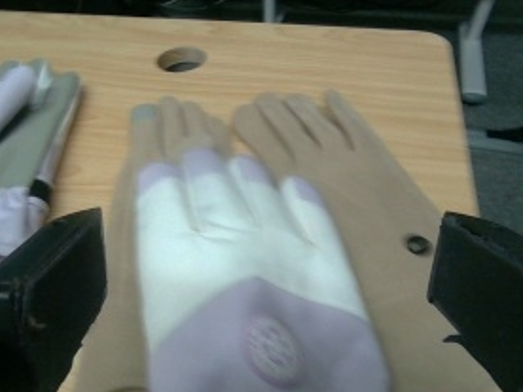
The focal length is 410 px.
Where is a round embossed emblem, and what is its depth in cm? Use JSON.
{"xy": [271, 349], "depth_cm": 16.4}
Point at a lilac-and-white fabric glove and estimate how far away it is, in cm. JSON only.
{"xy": [243, 300], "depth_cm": 17.5}
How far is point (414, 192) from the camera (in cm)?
25.9
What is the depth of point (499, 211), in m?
1.02
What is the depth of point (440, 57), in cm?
37.9
